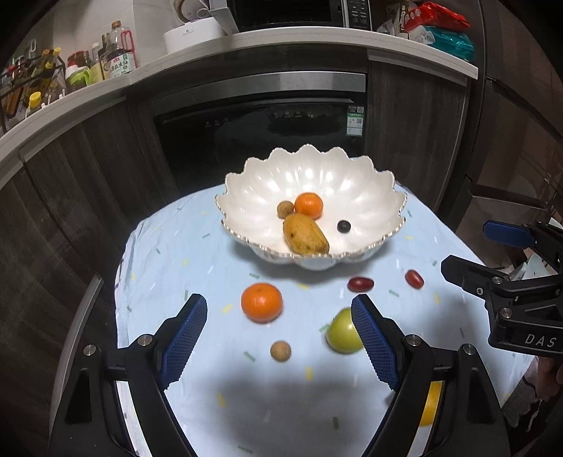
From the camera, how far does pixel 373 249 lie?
223mm

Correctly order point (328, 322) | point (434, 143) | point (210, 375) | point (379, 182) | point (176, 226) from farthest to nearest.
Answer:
point (434, 143)
point (176, 226)
point (379, 182)
point (328, 322)
point (210, 375)

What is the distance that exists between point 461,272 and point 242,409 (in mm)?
226

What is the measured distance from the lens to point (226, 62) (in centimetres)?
37.8

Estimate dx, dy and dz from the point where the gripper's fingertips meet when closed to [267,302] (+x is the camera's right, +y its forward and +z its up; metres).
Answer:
(-0.012, 0.093, -0.032)

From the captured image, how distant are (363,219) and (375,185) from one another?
0.070 metres

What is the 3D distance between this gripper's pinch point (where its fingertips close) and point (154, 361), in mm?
84

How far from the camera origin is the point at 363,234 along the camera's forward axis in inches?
12.10

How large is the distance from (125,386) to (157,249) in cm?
23.1

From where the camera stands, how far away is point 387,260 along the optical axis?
0.921 feet

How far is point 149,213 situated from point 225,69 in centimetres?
47.1

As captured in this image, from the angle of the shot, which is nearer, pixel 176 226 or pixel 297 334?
pixel 297 334

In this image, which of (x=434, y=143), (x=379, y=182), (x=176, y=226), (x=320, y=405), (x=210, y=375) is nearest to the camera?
(x=320, y=405)

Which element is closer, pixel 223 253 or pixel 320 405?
pixel 320 405

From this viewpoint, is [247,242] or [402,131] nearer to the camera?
[247,242]

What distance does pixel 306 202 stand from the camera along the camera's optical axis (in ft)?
1.069

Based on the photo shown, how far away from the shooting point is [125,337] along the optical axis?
0.217m

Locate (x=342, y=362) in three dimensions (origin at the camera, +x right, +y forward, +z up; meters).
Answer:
(0.068, 0.197, -0.131)

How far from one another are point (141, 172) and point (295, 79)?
497 millimetres

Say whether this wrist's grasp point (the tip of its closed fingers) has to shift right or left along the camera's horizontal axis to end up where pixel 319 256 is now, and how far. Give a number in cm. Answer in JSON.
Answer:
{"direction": "right", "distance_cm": 4.0}

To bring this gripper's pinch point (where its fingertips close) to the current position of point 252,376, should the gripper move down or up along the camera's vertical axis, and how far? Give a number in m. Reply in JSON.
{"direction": "down", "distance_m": 0.110}

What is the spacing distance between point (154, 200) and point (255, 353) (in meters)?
0.596

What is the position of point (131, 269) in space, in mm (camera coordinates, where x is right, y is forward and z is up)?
(-247, 300, -51)

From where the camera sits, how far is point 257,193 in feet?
1.237

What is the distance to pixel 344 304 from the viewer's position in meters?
0.247

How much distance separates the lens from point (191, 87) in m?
0.425

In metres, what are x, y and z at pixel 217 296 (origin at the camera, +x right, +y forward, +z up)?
(-0.079, 0.267, -0.074)
